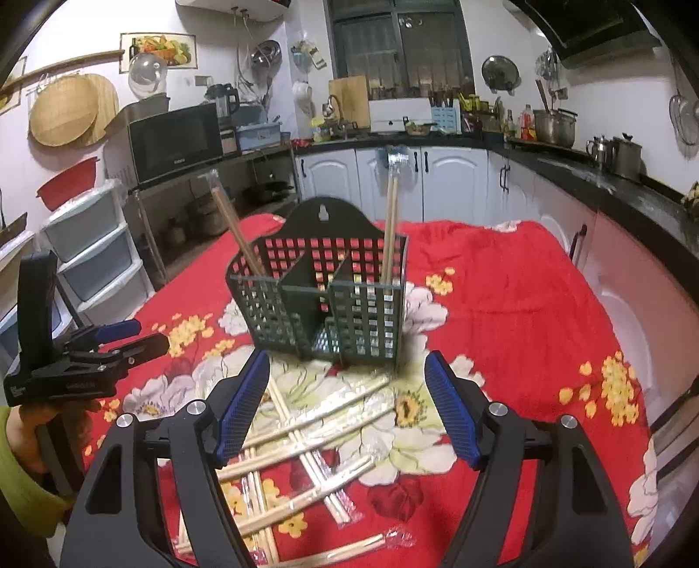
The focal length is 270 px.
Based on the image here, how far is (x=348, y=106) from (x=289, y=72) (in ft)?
1.852

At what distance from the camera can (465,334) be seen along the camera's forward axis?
0.285 metres

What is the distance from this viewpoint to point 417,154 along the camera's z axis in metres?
1.434

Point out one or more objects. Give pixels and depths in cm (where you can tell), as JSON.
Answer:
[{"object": "wrapped chopsticks", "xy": [306, 441], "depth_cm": 20.4}, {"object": "green rack", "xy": [323, 301]}]

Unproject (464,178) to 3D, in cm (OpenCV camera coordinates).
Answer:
(70.6, -65.0, 141.1)

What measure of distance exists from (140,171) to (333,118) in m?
1.553

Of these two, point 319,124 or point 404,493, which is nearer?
point 404,493

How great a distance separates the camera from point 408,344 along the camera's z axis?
0.961ft

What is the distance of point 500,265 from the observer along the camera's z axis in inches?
15.22

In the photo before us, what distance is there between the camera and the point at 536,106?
1289 millimetres

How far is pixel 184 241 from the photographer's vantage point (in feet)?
3.836

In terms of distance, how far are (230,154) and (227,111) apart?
0.259m

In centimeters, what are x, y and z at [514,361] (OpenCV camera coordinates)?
(17.9, 7.9, 23.7)

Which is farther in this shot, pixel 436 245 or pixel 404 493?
pixel 436 245

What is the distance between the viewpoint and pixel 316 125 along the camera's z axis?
1.917 meters

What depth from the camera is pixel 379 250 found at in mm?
277

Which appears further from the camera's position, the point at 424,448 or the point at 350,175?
the point at 350,175

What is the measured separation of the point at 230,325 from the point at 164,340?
0.184 m
